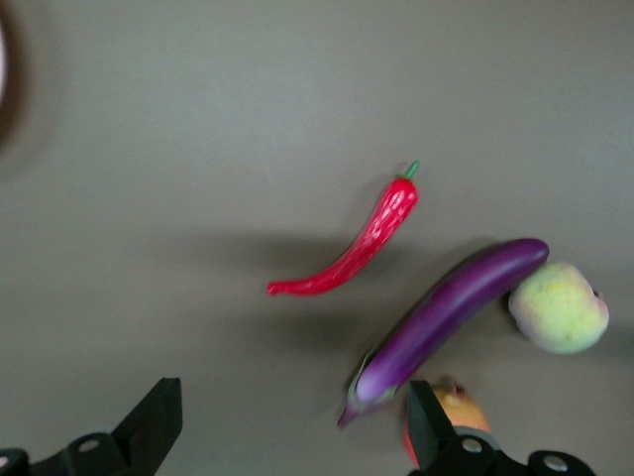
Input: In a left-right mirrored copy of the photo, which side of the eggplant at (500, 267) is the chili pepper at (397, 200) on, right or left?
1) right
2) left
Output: 1) right
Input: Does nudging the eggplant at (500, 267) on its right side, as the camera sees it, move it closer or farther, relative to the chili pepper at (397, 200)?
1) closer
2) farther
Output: 1) closer
